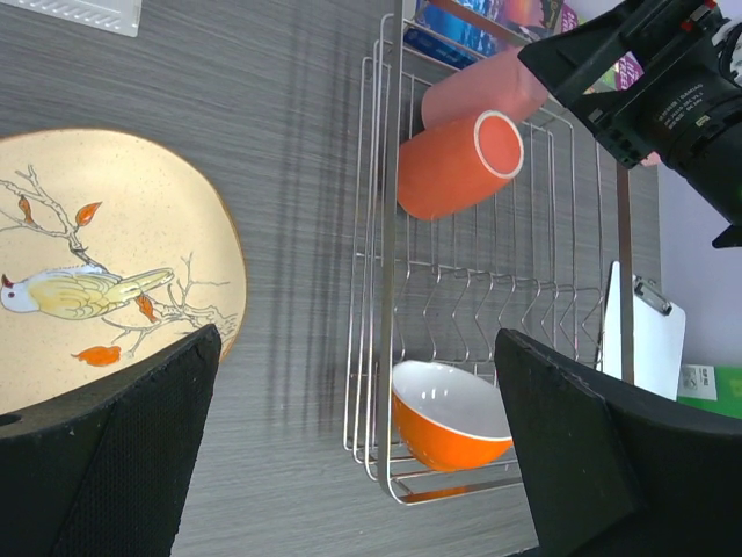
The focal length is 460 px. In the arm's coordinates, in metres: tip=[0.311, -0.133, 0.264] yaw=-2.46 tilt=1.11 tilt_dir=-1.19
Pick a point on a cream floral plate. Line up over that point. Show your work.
Cream floral plate: at (122, 260)
Where the gripper would land: (204, 344)
Gap right in the picture ≈ -0.062 m
Gap up in the picture ≈ 0.060 m
Picture right, in the arm's axes = (cos(yaw), sin(yaw)) = (cos(-2.46), sin(-2.46)) = (-0.777, -0.630)
Picture up, in the arm's axes = (-sin(yaw), cos(yaw)) = (0.630, -0.777)
Move = gap right * picture right + gap up * picture up = -0.062 * (-0.777, -0.630) + 0.060 * (0.630, -0.777) = (0.086, -0.008) m
New position = tip + move = (0.311, -0.133) + (0.086, -0.008) = (0.397, -0.141) m
Length of the move = sqrt(0.086^2 + (-0.008)^2) = 0.086 m
Lined up before the move (within 0.02 m)? 0.086 >= 0.02, so no
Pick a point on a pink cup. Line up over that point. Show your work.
Pink cup: at (495, 84)
Where the gripper would land: (204, 344)
Gap right in the picture ≈ 0.207 m
Gap up in the picture ≈ 0.223 m
Picture right, in the arm's axes = (cos(yaw), sin(yaw)) = (cos(-2.46), sin(-2.46)) = (-0.777, -0.630)
Picture up, in the arm's axes = (-sin(yaw), cos(yaw)) = (0.630, -0.777)
Move = gap right * picture right + gap up * picture up = 0.207 * (-0.777, -0.630) + 0.223 * (0.630, -0.777) = (-0.020, -0.304) m
New position = tip + move = (0.311, -0.133) + (-0.020, -0.304) = (0.291, -0.437) m
Length of the move = sqrt((-0.020)^2 + (-0.304)^2) = 0.305 m
Lined up before the move (within 0.02 m)? 0.305 >= 0.02, so no
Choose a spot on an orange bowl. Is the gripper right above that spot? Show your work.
Orange bowl: at (449, 412)
Where the gripper would land: (204, 344)
Gap right in the picture ≈ 0.197 m
Gap up in the picture ≈ -0.058 m
Picture right, in the arm's axes = (cos(yaw), sin(yaw)) = (cos(-2.46), sin(-2.46)) = (-0.777, -0.630)
Picture up, in the arm's axes = (-sin(yaw), cos(yaw)) = (0.630, -0.777)
Move = gap right * picture right + gap up * picture up = 0.197 * (-0.777, -0.630) + (-0.058) * (0.630, -0.777) = (-0.190, -0.079) m
New position = tip + move = (0.311, -0.133) + (-0.190, -0.079) = (0.121, -0.212) m
Length of the move = sqrt((-0.190)^2 + (-0.079)^2) = 0.206 m
Lined up (within 0.02 m)? 0.206 >= 0.02, so no
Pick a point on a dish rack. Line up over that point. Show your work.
Dish rack: at (514, 261)
Where the gripper would land: (204, 344)
Gap right in the picture ≈ 0.353 m
Gap up in the picture ≈ 0.101 m
Picture right, in the arm's axes = (cos(yaw), sin(yaw)) = (cos(-2.46), sin(-2.46)) = (-0.777, -0.630)
Picture up, in the arm's axes = (-sin(yaw), cos(yaw)) = (0.630, -0.777)
Move = gap right * picture right + gap up * picture up = 0.353 * (-0.777, -0.630) + 0.101 * (0.630, -0.777) = (-0.211, -0.301) m
New position = tip + move = (0.311, -0.133) + (-0.211, -0.301) = (0.100, -0.434) m
Length of the move = sqrt((-0.211)^2 + (-0.301)^2) = 0.368 m
Lined up before the move (within 0.02 m)? 0.368 >= 0.02, so no
